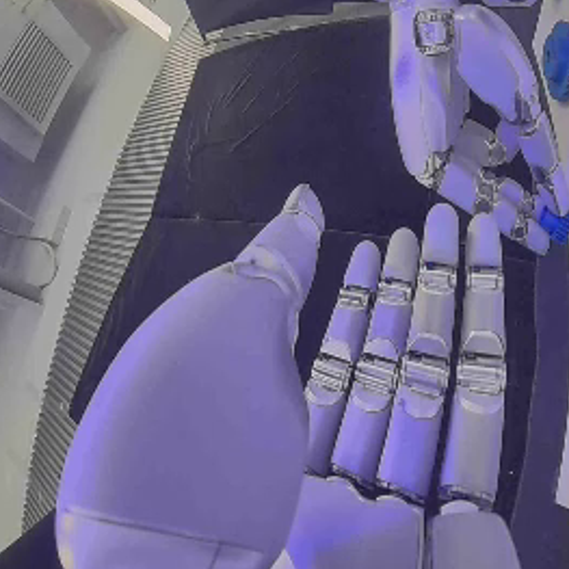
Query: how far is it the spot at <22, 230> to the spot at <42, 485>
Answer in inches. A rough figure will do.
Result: 57 in
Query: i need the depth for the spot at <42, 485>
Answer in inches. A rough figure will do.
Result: 39 in
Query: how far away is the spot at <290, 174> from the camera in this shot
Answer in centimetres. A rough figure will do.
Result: 90 cm
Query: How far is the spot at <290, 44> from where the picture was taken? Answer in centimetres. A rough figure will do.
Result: 111 cm
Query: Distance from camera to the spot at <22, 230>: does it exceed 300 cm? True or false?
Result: False
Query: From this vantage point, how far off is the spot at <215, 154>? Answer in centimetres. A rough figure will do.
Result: 109 cm
